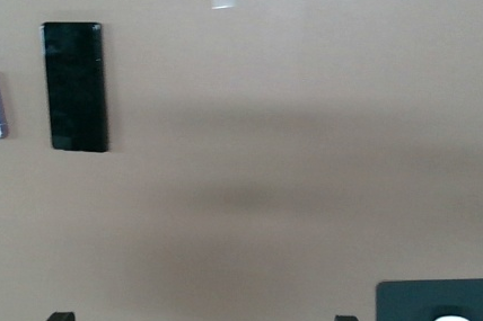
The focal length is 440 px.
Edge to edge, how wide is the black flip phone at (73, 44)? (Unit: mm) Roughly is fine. Probably around 73 mm.
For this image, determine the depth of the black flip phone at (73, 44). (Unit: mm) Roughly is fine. Maybe 516 mm.
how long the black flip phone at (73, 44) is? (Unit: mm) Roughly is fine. 154 mm, roughly.
